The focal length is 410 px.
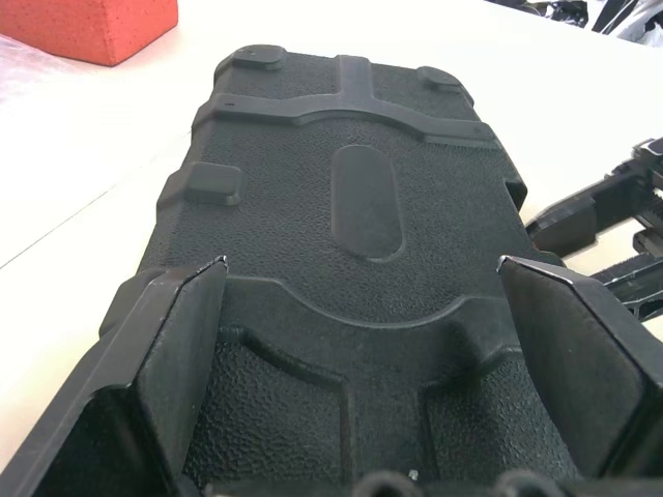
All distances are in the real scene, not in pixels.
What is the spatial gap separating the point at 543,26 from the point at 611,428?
61.8cm

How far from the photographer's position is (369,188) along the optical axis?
0.141 m

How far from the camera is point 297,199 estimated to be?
13.4cm

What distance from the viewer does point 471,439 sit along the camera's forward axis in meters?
0.088

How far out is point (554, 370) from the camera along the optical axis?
0.253ft

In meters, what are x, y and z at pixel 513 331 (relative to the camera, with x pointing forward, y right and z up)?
(0.106, 0.048, -0.021)

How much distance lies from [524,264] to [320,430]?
5.7 cm

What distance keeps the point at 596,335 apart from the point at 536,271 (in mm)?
21

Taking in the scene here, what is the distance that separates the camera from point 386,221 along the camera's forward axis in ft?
0.431

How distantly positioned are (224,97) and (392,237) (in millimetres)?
95

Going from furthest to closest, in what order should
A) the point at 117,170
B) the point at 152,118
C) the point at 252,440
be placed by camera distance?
1. the point at 152,118
2. the point at 117,170
3. the point at 252,440

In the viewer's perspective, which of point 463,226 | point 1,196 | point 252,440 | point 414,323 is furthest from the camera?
point 1,196

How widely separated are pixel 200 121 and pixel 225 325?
0.318ft

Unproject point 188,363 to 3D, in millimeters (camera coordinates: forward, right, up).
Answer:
(74, -26, -21)

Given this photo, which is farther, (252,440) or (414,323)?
(414,323)

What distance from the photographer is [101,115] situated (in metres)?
0.240

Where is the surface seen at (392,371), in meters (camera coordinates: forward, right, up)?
(0.095, 0.014, -0.028)

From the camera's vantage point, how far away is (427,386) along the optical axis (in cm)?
9.4

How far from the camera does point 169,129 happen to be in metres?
0.240

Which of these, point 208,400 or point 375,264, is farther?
point 375,264

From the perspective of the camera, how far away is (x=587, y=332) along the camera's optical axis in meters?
0.068

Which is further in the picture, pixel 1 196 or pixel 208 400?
pixel 1 196

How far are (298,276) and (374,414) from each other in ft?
0.135
